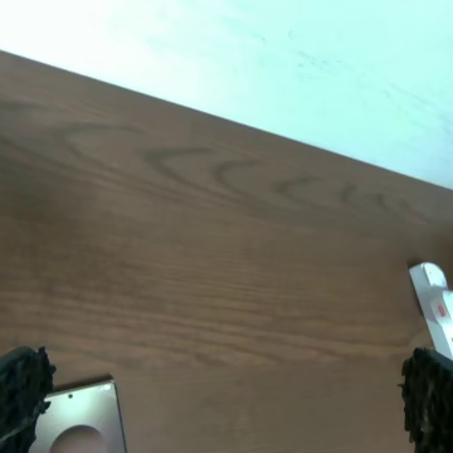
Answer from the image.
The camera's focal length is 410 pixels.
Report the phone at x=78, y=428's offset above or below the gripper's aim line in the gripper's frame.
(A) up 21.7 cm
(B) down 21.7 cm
B
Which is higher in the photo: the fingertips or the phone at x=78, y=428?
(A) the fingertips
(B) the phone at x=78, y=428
A
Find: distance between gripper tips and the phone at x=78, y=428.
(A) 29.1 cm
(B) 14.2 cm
A
